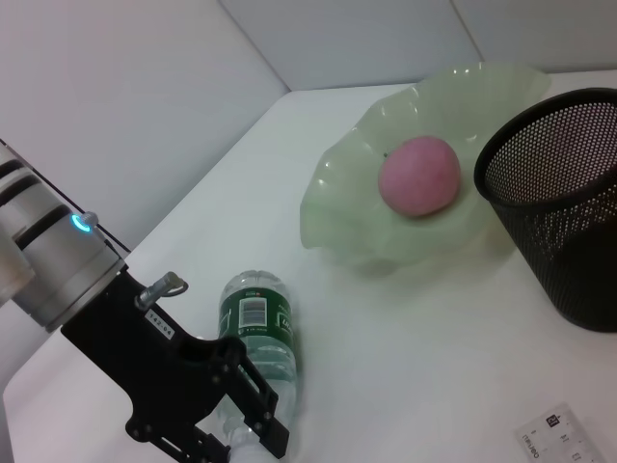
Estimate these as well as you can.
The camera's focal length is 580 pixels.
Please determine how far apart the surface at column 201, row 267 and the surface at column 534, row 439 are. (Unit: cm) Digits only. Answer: 46.3
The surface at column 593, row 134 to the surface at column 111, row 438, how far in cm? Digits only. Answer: 47.5
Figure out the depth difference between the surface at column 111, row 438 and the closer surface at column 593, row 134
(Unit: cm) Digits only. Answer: 23.3
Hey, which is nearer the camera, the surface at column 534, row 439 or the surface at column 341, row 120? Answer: surface at column 534, row 439
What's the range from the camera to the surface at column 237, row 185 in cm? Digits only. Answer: 79.0
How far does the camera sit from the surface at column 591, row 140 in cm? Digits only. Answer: 31.6
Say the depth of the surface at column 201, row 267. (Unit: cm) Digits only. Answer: 67.9
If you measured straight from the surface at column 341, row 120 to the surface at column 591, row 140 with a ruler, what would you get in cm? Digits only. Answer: 44.2
